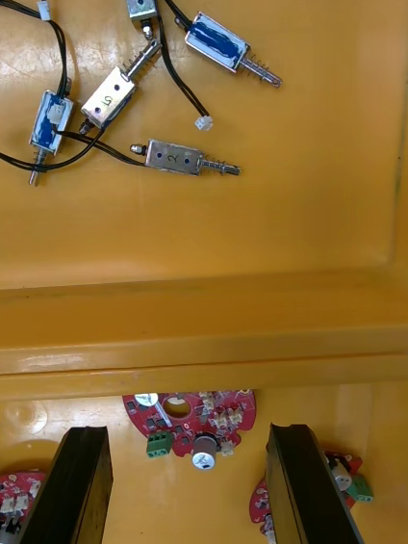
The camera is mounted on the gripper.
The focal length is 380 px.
Pixel [226, 198] — depth?
A: 22.4 centimeters
B: 10.8 centimeters
A
Estimate how far from the lens pixel [41, 127] is.
A: 9.6 centimeters
B: 38.7 centimeters
C: 77.8 centimeters
D: 19.2 centimeters
D
Where along the depth axis is pixel [367, 323], counting from the camera?
A: 18.4 centimeters
B: 9.4 centimeters
A
How far away from the viewer does pixel [40, 85] sit?
A: 41.0 centimeters
B: 19.7 centimeters
B
How far is pixel [369, 512] from where the picture was taken?
A: 29.4 centimeters
B: 10.3 centimeters
C: 6.1 centimeters
D: 17.4 centimeters
A
For this image, determine the depth of pixel [240, 418].
A: 55.7 centimeters
B: 25.4 centimeters
B
i need the depth for pixel [378, 96]
A: 44.0 centimeters
B: 20.7 centimeters
B
